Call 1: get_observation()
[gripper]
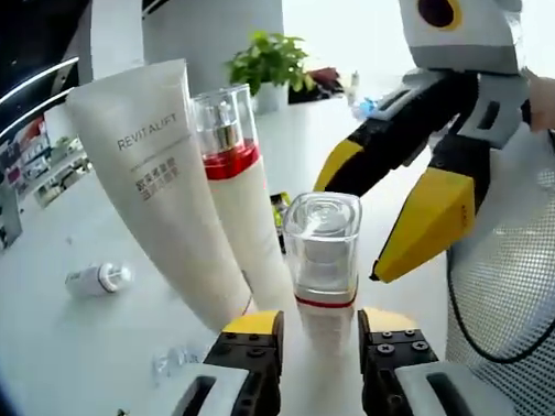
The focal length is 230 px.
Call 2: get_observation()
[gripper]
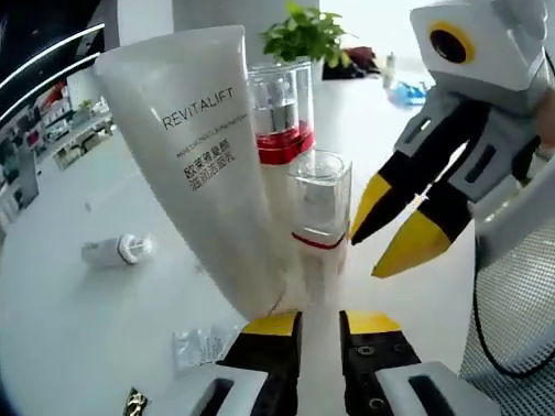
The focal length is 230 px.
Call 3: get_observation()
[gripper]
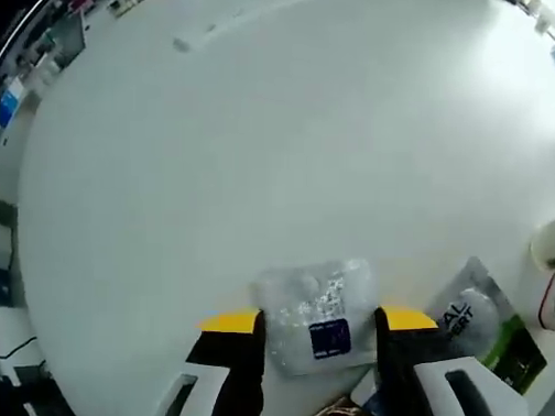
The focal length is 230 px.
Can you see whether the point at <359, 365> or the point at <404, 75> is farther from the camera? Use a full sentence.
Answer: Comparing the point at <359, 365> with the point at <404, 75>, the object at greater depth is the point at <404, 75>.
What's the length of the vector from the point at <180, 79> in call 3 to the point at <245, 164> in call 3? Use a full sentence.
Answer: The 3D distance between the point at <180, 79> in call 3 and the point at <245, 164> in call 3 comes to 5.4 in.
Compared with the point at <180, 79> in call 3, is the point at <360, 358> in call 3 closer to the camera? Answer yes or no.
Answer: yes
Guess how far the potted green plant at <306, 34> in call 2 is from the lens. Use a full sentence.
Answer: From where the picture was taken, the potted green plant at <306, 34> in call 2 is about 27.5 in away.
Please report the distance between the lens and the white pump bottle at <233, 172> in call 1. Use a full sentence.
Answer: The estimated depth of the white pump bottle at <233, 172> in call 1 from the camera is 5.0 in.
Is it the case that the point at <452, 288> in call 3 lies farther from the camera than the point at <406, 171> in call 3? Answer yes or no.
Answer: no
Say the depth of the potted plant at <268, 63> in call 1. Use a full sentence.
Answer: The camera sees the potted plant at <268, 63> in call 1 at a depth of 31.0 in.
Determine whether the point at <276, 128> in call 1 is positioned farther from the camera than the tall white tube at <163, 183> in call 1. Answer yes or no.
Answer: yes
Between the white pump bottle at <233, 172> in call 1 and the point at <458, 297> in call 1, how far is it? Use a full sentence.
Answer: Between the point at <458, 297> in call 1 and the white pump bottle at <233, 172> in call 1, the distance is 8.1 in.
